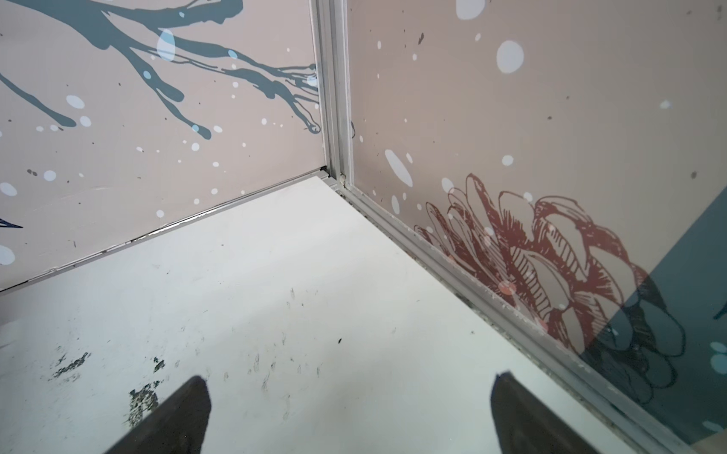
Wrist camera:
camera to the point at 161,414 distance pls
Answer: The depth is 2.9 inches.
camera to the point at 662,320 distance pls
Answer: The depth is 9.2 inches.
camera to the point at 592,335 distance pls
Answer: The depth is 11.2 inches.
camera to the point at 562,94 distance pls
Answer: The depth is 8.8 inches.
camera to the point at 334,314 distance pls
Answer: The depth is 11.3 inches.
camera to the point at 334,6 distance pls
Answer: The depth is 15.2 inches.
